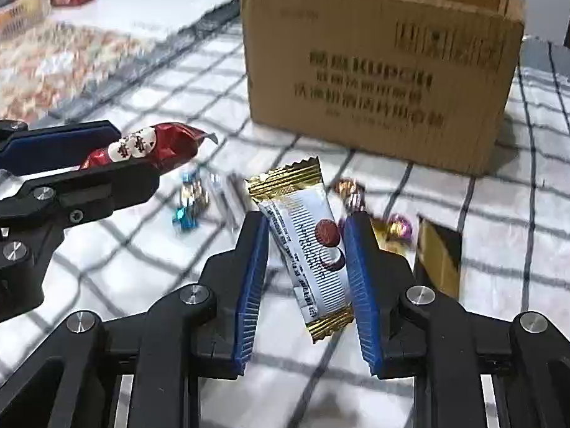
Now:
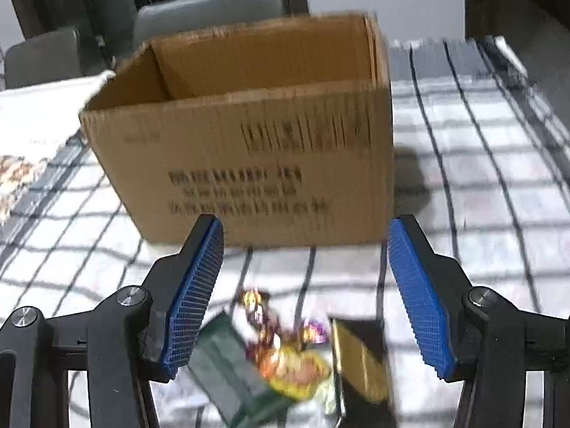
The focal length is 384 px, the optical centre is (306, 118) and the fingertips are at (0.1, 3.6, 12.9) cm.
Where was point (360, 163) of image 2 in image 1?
[484, 87]
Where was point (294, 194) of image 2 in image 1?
[419, 101]
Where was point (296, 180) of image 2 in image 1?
[425, 87]
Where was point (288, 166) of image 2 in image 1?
[424, 71]
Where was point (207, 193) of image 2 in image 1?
[339, 80]
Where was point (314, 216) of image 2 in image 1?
[427, 128]
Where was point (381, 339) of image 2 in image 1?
[459, 251]
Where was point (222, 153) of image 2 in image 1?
[369, 44]
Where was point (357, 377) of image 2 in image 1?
[437, 272]
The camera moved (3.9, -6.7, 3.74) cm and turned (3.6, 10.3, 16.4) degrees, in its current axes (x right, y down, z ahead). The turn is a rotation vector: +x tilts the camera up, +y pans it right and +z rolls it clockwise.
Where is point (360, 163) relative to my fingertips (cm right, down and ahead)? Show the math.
Match in image 1: (484, 87)
Lens distortion: too large to triangulate
Estimated depth ≈ 25.0 cm
Right of the camera = (x − centre x) × depth / focal length = (360 − 306) × 25.0 / 384 = 3.5 cm
Down from the camera = (y − centre y) × depth / focal length = (163 − 118) × 25.0 / 384 = 2.9 cm
Offset = (right, down, depth) − fingertips = (3.5, 2.9, 25.0) − (0.1, 3.6, 12.9) = (3.4, -0.7, 12.1) cm
Between the fingers? no
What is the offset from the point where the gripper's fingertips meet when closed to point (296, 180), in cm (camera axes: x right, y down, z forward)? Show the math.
Match in image 1: (425, 87)
Lens distortion: small
With the camera's turn undone = (425, 87) rotated by (-3.6, -10.3, -16.4) degrees = (344, 90)
Disparity in y = 90 − 180 = -90 px
Pixels from centre = 90 − 118 = -28 px
Depth = (focal length × move down − pixels from centre × move ahead) / disparity = (384 × (-6.7) − (-28) × 3.74) / (-90) = (-2572.8 − (-104.72)) / (-90) = -2468.08 / (-90) = 27.4 cm
Right of the camera = (x − centre x) × depth / focal length = (296 − 306) × 27.4 / 384 = -0.7 cm
Down from the camera = (y − centre y) × depth / focal length = (180 − 118) × 27.4 / 384 = 4.4 cm
Offset = (right, down, depth) − fingertips = (-0.7, 4.4, 27.4) − (0.1, 3.6, 12.9) = (-0.8, 0.8, 14.5) cm
Between the fingers? no
